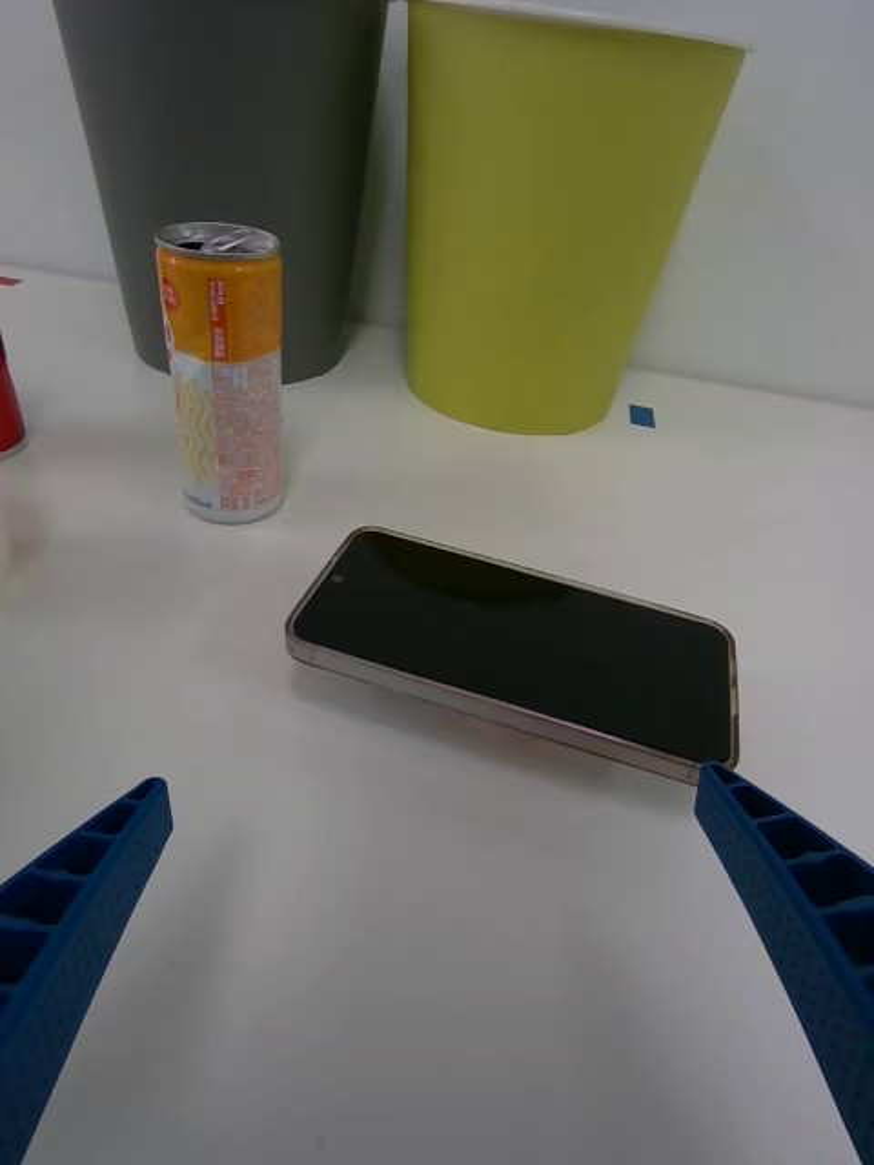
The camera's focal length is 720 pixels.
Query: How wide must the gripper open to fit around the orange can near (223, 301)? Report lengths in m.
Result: 0.048m
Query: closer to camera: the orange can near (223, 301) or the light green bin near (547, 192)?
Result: The orange can
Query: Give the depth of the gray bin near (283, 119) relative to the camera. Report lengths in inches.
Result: 15.7in
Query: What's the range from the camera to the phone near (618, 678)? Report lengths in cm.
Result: 25.6cm
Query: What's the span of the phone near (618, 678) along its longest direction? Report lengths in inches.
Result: 6.3in
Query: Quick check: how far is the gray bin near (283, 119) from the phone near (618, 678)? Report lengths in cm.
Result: 36.2cm
